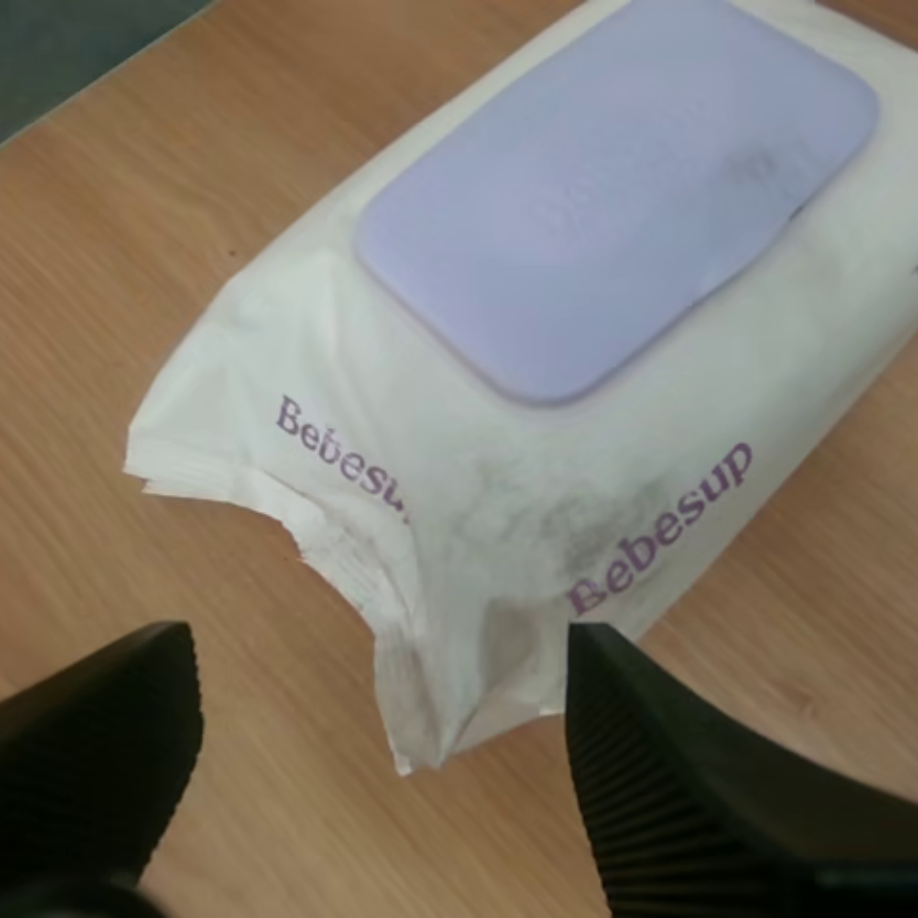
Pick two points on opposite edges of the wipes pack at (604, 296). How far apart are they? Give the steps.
Real span ≈ 18.0 cm
Edge pixels: (316, 571), (880, 35)
Span in pixels = sqrt((880 - 316)^2 + (571 - 35)^2) = 778 px
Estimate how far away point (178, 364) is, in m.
0.180
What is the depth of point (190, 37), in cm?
29.3
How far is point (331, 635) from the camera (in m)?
0.206
